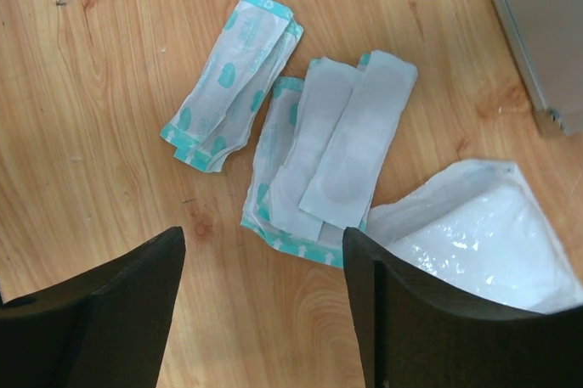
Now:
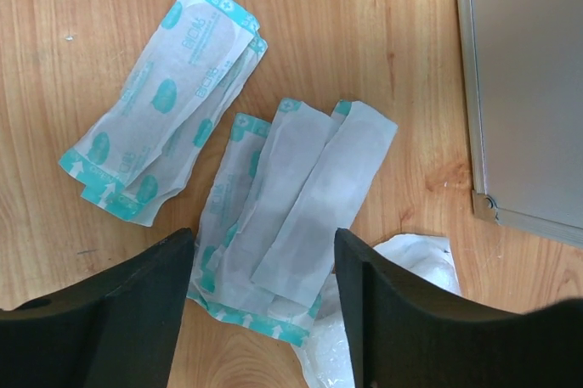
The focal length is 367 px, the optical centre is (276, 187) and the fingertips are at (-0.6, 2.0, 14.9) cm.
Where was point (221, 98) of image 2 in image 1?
[269, 71]
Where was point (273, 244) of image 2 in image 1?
[314, 176]
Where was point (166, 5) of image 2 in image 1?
[225, 14]
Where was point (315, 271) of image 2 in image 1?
[355, 199]
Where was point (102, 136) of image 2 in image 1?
[186, 110]
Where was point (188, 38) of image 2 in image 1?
[242, 33]
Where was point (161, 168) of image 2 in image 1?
[228, 130]
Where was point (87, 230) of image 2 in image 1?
[187, 184]
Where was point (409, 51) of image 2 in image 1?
out of view
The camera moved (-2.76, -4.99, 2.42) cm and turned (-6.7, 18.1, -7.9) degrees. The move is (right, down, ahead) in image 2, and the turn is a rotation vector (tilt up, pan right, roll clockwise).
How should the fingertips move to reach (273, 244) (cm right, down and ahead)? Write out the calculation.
Match in image 1: (314, 176)
Lens distortion: small
Without the rotation = (314, 176) rotated by (6.7, -18.1, 7.9) degrees = (201, 129)
Disparity in y = 129 − 244 = -115 px
Pixels from centre = 129 − 187 = -58 px
Depth = (focal length × move down − pixels from centre × move ahead) / disparity = (367 × (-4.99) − (-58) × 2.42) / (-115) = (-1831.33 − (-140.36)) / (-115) = -1690.97 / (-115) = 14.7 cm
Right of the camera = (x − centre x) × depth / focal length = (273 − 276) × 14.7 / 367 = -0.1 cm
Down from the camera = (y − centre y) × depth / focal length = (244 − 187) × 14.7 / 367 = 2.3 cm
Offset = (right, down, depth) − fingertips = (-0.1, 2.3, 14.7) − (-0.6, 2.0, 14.9) = (0.5, 0.3, -0.2) cm
Is that point where the fingertips would close? yes
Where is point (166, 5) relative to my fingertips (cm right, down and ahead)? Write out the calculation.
Match in image 1: (225, 14)
Lens distortion: small
Without the rotation = (225, 14) rotated by (6.7, -18.1, 7.9) degrees = (122, -77)
Disparity in y = -77 − 5 = -82 px
Pixels from centre = -77 − 187 = -264 px
Depth = (focal length × move down − pixels from centre × move ahead) / disparity = (367 × (-4.99) − (-264) × 2.42) / (-82) = (-1831.33 − (-638.88)) / (-82) = -1192.45 / (-82) = 14.5 cm
Right of the camera = (x − centre x) × depth / focal length = (166 − 276) × 14.5 / 367 = -4.3 cm
Down from the camera = (y − centre y) × depth / focal length = (5 − 187) × 14.5 / 367 = -7.2 cm
Offset = (right, down, depth) − fingertips = (-4.3, -7.2, 14.5) − (-0.6, 2.0, 14.9) = (-3.7, -9.2, -0.4) cm
Is that point where the fingertips would close? no
